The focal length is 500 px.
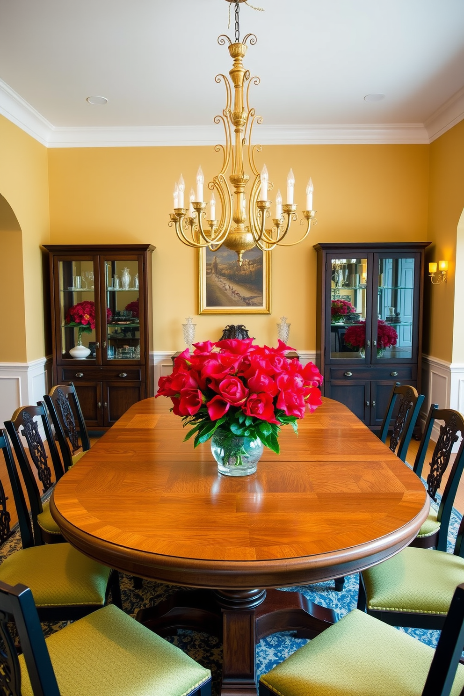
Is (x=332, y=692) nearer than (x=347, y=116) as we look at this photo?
Yes

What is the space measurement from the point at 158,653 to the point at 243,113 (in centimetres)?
225

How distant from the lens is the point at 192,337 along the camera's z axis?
4926 mm

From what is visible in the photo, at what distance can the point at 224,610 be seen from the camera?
1622 millimetres

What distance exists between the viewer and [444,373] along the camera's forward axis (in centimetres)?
449

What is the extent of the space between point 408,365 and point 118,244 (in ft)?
9.63

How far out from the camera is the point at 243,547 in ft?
4.24

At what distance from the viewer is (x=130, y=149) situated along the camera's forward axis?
16.1ft

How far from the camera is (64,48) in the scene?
129 inches

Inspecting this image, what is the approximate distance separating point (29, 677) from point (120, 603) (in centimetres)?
99

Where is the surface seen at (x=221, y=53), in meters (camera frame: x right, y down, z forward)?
(-0.07, -1.96, 3.34)

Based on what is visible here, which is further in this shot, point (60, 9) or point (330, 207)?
point (330, 207)

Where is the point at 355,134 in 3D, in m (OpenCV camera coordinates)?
(1.19, -2.05, 4.83)

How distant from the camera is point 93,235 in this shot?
5.01 meters

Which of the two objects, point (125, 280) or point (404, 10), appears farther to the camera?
point (125, 280)

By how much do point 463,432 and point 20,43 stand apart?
342 cm

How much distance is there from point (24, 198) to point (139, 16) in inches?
82.8

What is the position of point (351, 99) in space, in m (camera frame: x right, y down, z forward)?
(0.99, -2.06, 4.16)

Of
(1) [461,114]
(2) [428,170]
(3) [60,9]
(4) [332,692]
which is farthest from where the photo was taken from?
(2) [428,170]

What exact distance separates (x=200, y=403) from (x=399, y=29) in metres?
2.80

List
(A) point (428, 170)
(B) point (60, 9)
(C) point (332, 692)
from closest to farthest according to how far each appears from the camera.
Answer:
1. (C) point (332, 692)
2. (B) point (60, 9)
3. (A) point (428, 170)

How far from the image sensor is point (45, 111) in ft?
14.4

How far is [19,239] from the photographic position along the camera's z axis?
4.39 meters
